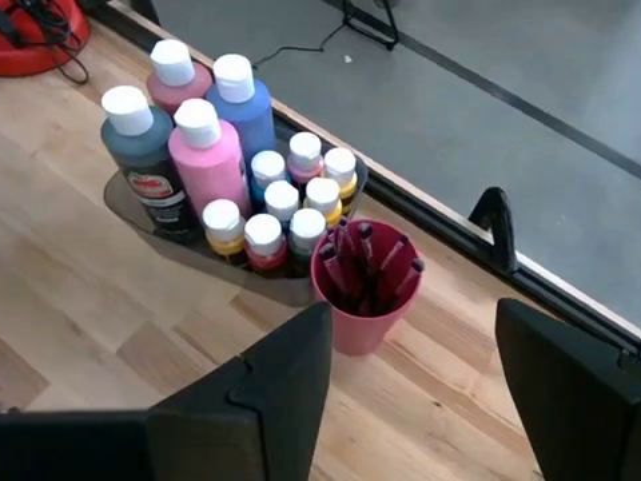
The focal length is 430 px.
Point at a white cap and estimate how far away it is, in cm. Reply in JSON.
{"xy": [127, 112], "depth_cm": 29.3}
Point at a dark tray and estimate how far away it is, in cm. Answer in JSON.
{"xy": [287, 289], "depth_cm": 37.3}
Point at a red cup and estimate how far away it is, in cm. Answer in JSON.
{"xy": [359, 332], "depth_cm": 31.5}
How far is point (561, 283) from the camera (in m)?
0.45
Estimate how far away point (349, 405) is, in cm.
37.6
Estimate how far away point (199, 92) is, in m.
0.34
